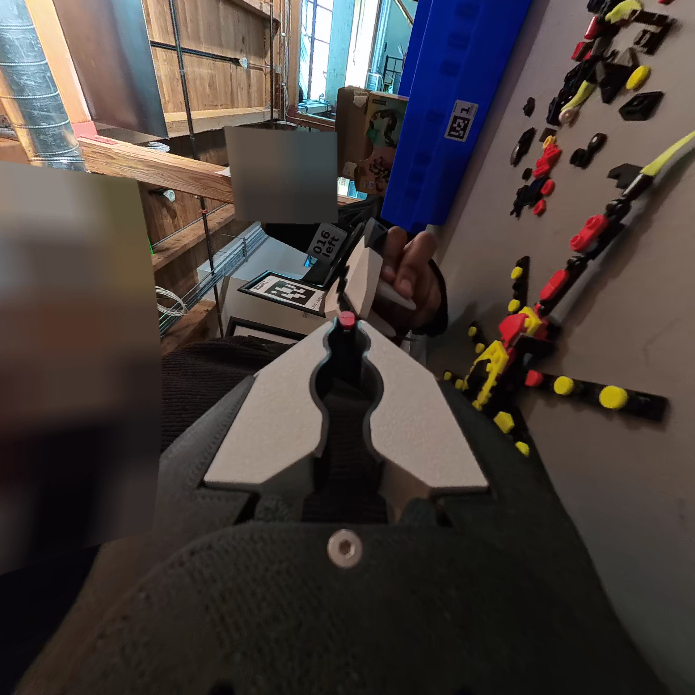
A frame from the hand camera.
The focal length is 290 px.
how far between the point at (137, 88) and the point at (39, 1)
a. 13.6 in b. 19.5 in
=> b
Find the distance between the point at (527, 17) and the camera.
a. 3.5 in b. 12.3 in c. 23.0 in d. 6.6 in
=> b
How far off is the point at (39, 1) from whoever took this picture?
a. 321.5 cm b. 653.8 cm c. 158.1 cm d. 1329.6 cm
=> c
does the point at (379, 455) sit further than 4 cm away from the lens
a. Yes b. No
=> a
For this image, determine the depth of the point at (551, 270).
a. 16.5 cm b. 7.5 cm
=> a
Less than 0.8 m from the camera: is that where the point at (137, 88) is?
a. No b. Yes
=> a
